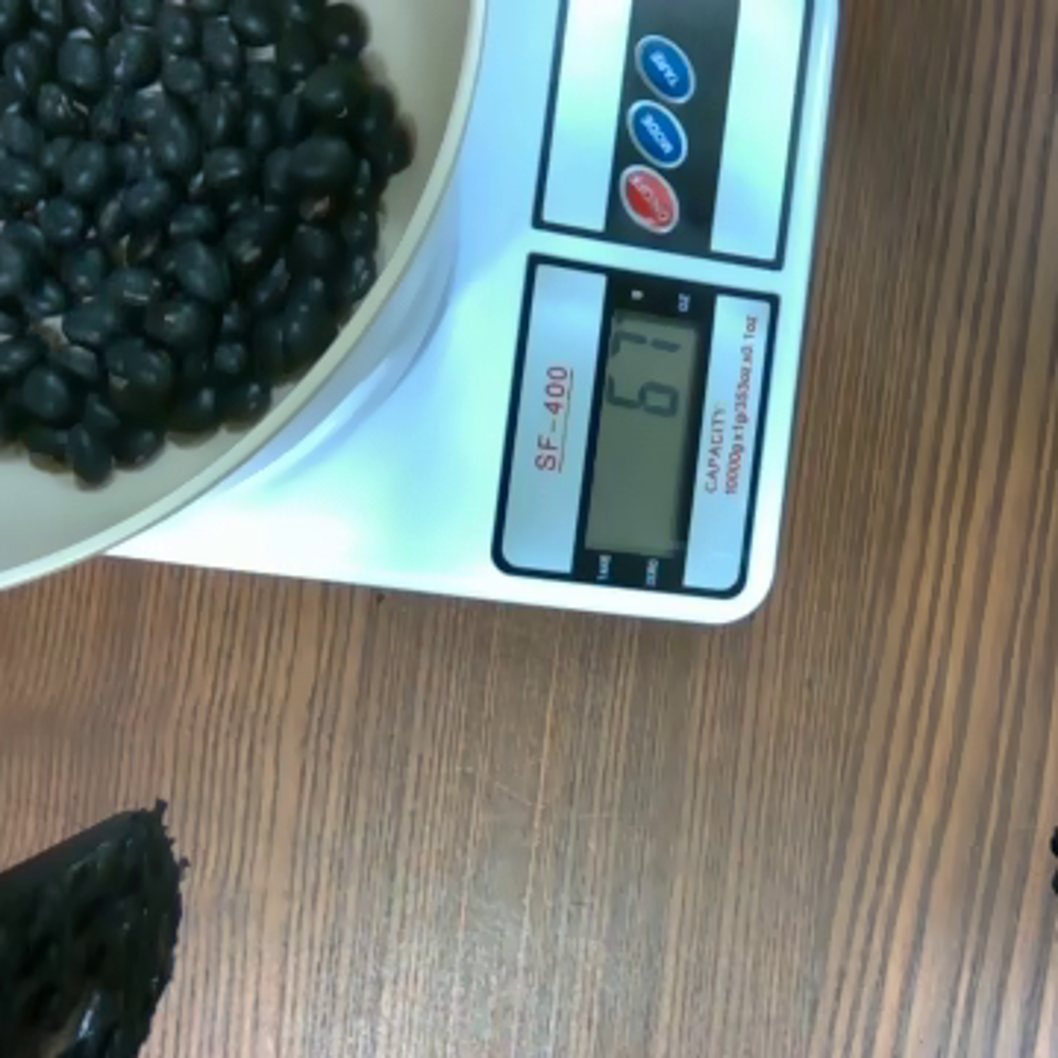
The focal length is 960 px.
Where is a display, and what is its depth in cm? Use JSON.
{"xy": [645, 436], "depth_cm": 20.5}
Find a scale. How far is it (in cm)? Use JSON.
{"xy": [539, 465], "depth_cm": 20.1}
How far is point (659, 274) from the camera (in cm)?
20.5
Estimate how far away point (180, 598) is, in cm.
21.8
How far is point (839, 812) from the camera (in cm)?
22.5
